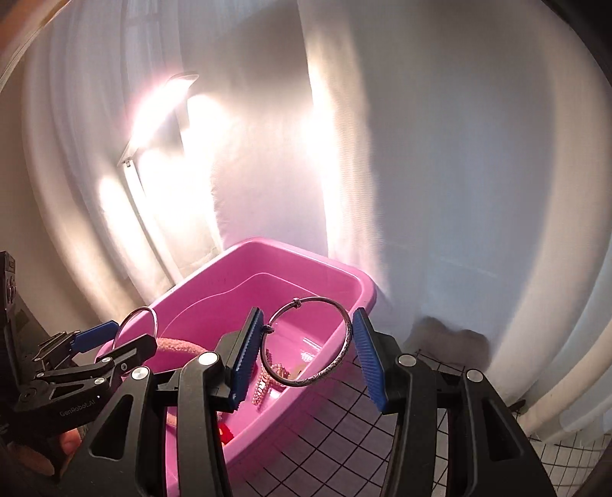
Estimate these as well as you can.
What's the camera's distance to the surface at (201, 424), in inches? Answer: Estimated at 1.8 inches.
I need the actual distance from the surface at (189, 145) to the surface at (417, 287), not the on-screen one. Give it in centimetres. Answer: That's roughly 45.7 centimetres.
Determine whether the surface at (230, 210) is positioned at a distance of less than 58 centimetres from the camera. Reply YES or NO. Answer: YES
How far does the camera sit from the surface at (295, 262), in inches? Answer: 13.4 inches or so.
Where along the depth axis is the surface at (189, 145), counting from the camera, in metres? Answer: About 0.377 metres.
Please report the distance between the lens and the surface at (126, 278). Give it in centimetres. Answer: Around 49.2 centimetres.
